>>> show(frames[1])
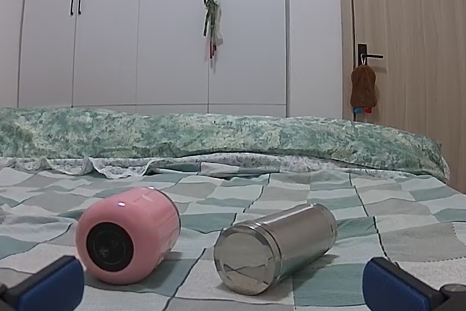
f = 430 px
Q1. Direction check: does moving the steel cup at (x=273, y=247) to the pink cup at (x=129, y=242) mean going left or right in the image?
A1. left

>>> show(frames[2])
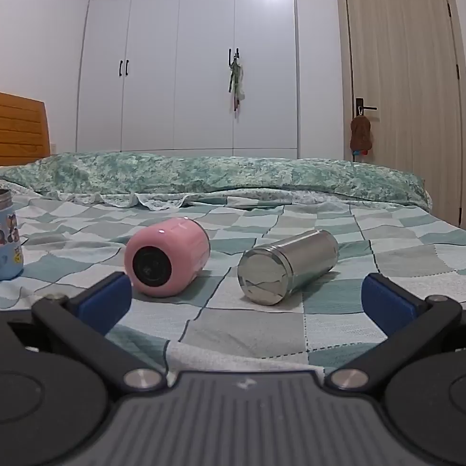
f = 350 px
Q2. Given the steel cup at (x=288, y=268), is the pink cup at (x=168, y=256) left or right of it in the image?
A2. left

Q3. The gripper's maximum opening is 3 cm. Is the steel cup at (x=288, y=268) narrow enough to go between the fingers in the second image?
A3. nope

